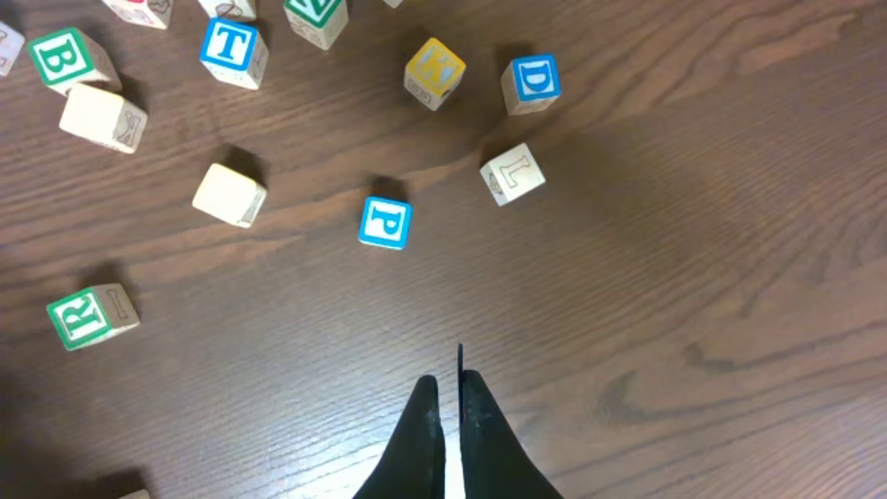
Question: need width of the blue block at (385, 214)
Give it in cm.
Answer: ~3.0 cm.

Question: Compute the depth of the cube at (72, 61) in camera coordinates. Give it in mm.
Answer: ~273 mm.

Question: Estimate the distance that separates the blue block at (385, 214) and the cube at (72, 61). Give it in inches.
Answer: ~8.4 in.

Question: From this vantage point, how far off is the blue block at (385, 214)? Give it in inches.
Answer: ~11.5 in.

